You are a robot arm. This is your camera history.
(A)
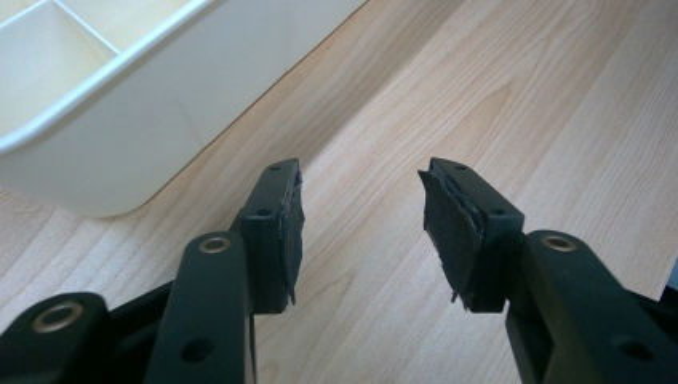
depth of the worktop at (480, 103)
Around 19.6 centimeters
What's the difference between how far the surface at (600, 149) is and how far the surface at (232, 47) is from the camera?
Around 6.8 centimeters
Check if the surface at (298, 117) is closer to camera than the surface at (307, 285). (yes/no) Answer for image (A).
No
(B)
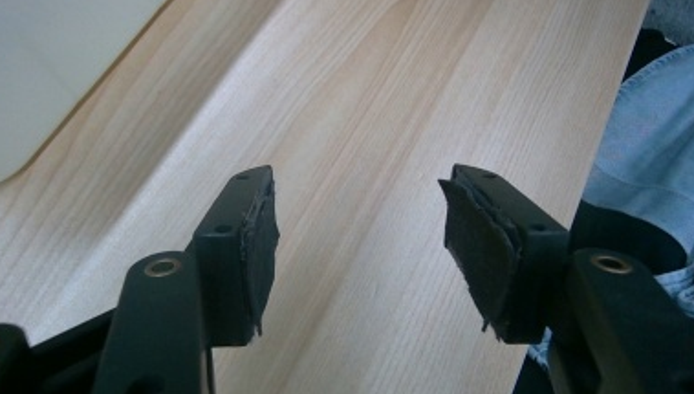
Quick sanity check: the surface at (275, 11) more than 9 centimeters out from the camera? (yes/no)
Yes
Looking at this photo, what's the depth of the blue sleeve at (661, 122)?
Around 29.4 centimeters
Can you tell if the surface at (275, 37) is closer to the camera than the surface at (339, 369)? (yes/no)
No
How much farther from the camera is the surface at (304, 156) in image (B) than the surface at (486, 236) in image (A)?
10.1 centimeters
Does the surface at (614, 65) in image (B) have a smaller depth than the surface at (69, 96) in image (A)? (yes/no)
No
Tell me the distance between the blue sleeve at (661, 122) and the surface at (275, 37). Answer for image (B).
Around 28.3 centimeters
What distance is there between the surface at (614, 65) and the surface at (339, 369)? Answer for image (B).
Around 22.0 centimeters
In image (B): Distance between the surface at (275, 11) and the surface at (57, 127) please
Around 11.2 centimeters
